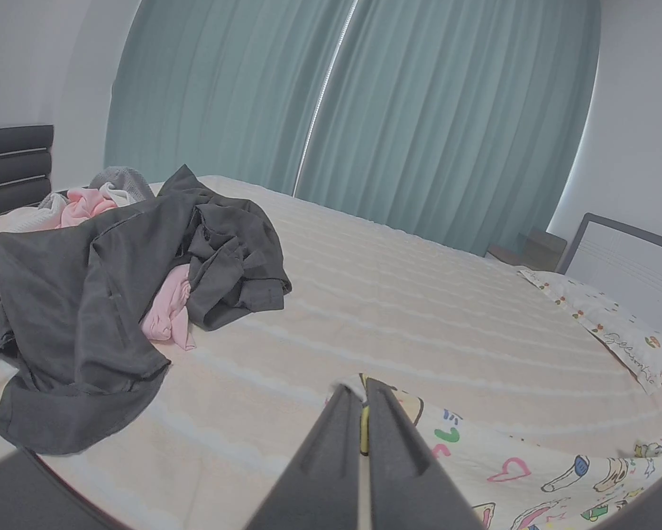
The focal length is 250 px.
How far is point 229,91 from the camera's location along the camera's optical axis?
47.60 inches

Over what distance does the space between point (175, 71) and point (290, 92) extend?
0.830 meters

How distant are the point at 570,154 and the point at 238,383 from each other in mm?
2023

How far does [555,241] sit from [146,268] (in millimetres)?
1798

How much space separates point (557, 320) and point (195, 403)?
2.937 feet

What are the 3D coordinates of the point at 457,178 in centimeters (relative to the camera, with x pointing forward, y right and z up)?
(125.0, 72.5, 50.3)

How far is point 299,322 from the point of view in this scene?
339 millimetres

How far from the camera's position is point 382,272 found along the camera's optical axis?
57.9 centimetres

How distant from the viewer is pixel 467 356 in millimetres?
342

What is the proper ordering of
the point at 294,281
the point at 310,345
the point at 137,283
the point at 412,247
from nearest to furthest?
the point at 137,283
the point at 310,345
the point at 294,281
the point at 412,247

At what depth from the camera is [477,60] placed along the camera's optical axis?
0.979m

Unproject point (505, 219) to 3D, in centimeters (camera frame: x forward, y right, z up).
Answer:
(134.8, 113.2, 29.1)

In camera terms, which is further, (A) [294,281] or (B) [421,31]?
(B) [421,31]

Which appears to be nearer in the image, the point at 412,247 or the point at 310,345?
the point at 310,345

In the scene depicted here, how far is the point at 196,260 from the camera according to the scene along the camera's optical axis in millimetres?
299

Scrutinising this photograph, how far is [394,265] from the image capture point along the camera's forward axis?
64.8 cm

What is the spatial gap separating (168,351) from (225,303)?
0.341 feet

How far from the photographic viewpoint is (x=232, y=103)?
1.236m

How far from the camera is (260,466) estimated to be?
159mm

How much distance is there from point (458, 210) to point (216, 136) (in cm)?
153.5

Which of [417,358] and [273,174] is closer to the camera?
[417,358]

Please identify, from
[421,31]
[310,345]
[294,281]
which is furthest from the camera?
[421,31]

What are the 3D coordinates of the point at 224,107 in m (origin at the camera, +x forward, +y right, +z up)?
(1.249, -0.653, 0.911)
